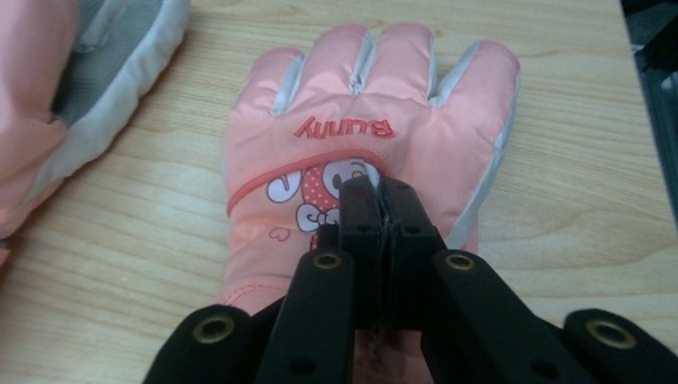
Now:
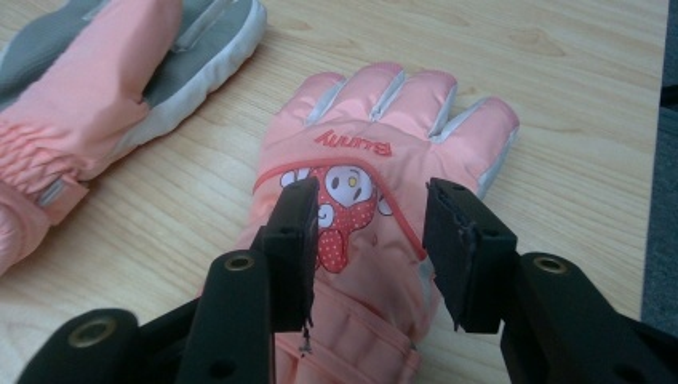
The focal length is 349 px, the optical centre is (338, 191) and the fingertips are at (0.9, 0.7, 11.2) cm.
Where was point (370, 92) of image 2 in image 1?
[341, 60]
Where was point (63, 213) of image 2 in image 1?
out of view
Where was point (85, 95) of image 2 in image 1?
out of view
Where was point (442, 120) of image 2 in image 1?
[433, 79]
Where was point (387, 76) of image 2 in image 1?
[354, 38]
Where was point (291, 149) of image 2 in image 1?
[269, 150]
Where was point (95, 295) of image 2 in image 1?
[55, 382]
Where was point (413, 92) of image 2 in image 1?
[392, 50]
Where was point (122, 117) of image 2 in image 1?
[30, 145]
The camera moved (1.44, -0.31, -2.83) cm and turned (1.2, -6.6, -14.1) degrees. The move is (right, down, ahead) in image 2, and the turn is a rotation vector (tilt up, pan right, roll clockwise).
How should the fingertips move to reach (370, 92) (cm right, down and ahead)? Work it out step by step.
Match in image 1: (341, 60)
Lens distortion: small
Without the rotation = (341, 60) rotated by (-1.2, 6.6, 14.1) degrees = (412, 76)
Parallax in x = 412 − 370 = 42 px
Pixels from centre = 412 − 338 = 74 px
Depth = (focal length × move right − pixels from centre × move ahead) ÷ parallax = (349 × 1.44 − 74 × (-2.83)) ÷ 42 = (502.56 − (-209.42)) ÷ 42 = 711.98 ÷ 42 = 17.0 cm
Right of the camera = (x − centre x) × depth ÷ focal length = (370 − 338) × 17.0 ÷ 349 = 1.6 cm
Down from the camera = (y − centre y) × depth ÷ focal length = (92 − 191) × 17.0 ÷ 349 = -4.8 cm
Offset = (right, down, depth) − fingertips = (1.6, -4.8, 17.0) − (0.9, 0.7, 11.2) = (0.7, -5.5, 5.8) cm
Between the fingers? no
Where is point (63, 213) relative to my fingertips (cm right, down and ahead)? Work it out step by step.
Match in image 1: out of view, so can't triangulate
Depth by eye ≈ 15.5 cm
Right of the camera ≈ -12.4 cm
Down from the camera ≈ 1.0 cm
Offset = (right, down, depth) − fingertips = (-12.4, 1.0, 15.5) − (0.9, 0.7, 11.2) = (-13.3, 0.3, 4.3) cm
Between the fingers? no
